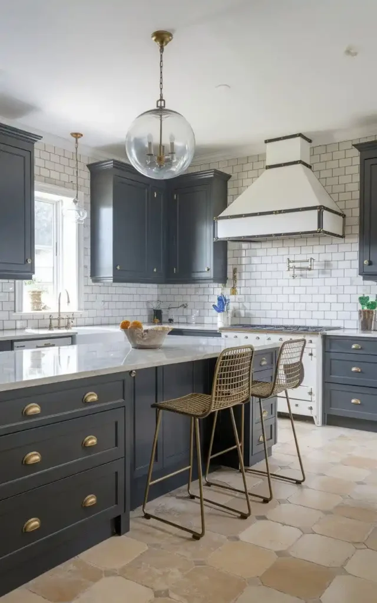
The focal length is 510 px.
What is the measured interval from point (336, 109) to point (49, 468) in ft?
13.8

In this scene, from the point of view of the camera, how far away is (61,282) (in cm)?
598

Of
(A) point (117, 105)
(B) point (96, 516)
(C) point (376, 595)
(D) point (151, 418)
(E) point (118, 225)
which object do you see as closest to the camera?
(C) point (376, 595)

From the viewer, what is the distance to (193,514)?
2.94 meters

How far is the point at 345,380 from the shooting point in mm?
4988

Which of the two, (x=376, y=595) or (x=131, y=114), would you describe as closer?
(x=376, y=595)

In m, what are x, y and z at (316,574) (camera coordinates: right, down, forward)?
(0.58, 1.24, 2.32)

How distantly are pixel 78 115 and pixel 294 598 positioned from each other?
15.1 feet

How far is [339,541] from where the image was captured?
2.64m

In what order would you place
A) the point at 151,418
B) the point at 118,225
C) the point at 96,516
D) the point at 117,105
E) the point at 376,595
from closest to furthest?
the point at 376,595 → the point at 96,516 → the point at 151,418 → the point at 117,105 → the point at 118,225

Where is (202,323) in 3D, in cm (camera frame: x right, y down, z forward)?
(19, 29, 674)

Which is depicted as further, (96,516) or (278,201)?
(278,201)

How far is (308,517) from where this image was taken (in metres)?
2.93

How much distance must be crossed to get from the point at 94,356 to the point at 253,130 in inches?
142

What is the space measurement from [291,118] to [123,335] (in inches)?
114

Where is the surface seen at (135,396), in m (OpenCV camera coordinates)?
(-0.31, 0.56, 2.98)

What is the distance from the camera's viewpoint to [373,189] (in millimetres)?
5039

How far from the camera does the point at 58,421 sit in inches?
92.2

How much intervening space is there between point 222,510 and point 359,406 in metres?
2.41

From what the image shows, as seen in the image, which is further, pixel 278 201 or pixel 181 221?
pixel 181 221

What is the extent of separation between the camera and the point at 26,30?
3.50 metres

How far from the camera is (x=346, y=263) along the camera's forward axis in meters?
5.60

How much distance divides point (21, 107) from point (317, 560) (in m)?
4.54
